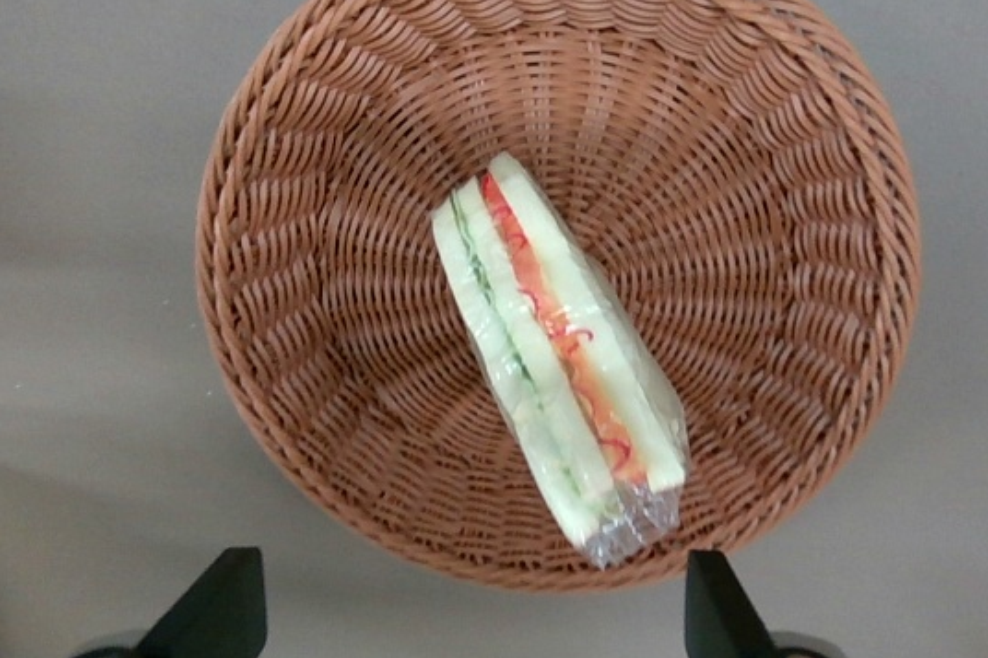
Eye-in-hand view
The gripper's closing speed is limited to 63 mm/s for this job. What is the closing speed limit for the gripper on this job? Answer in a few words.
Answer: 63 mm/s
Does the sandwich seen at (557, 365) measure less than 30 millimeters from side to side? Reply YES or NO.
Answer: NO
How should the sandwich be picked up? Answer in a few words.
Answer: Gently, without squashing it
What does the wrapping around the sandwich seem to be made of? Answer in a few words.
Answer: Clear plastic film
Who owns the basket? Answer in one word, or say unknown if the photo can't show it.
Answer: Unknown
